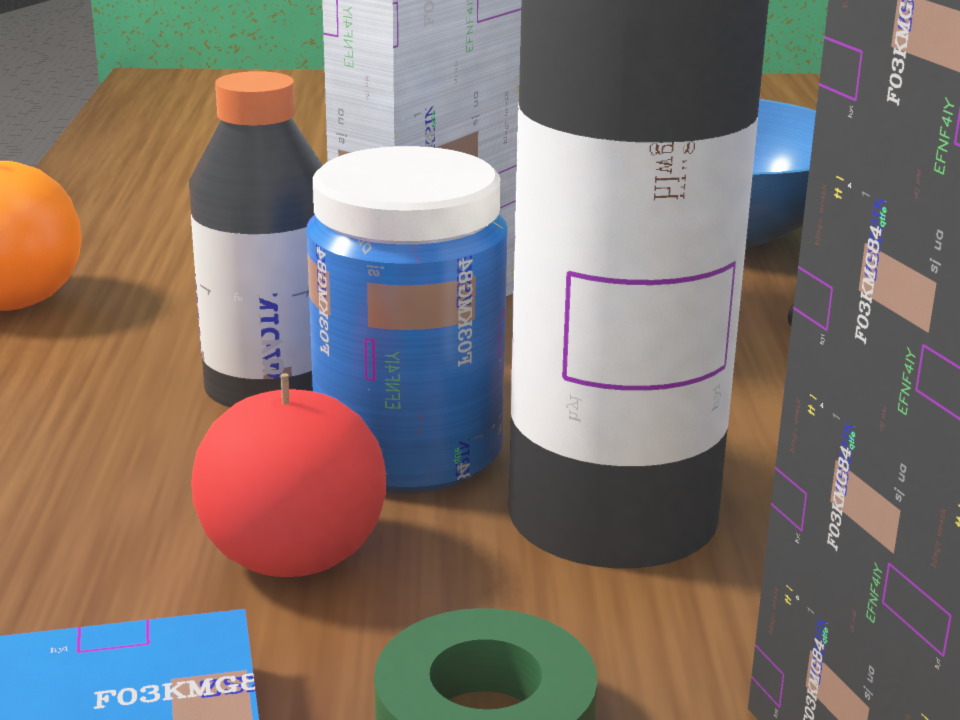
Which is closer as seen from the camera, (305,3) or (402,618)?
(402,618)

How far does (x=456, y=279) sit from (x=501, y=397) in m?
0.064

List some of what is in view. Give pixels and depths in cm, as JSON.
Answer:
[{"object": "jar", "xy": [412, 307], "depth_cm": 51.0}]

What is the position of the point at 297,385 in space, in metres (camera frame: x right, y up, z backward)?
(-0.074, -0.010, -0.604)

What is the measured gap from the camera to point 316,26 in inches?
42.55

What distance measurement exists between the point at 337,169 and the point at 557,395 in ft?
0.388

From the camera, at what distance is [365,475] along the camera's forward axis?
479 millimetres

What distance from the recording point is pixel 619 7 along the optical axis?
0.426 metres

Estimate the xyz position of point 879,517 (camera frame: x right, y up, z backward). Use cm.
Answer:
(9.7, -3.8, -36.2)

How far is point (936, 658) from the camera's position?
0.349m

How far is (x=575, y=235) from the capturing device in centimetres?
45.9

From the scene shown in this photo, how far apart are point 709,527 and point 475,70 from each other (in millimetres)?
237

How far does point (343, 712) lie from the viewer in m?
0.435

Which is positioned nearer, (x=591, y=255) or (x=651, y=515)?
(x=591, y=255)

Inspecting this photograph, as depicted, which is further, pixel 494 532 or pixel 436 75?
pixel 436 75

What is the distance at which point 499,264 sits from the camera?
1.728 ft

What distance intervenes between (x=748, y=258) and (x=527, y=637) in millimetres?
375

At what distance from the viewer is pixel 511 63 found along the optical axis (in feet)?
2.181
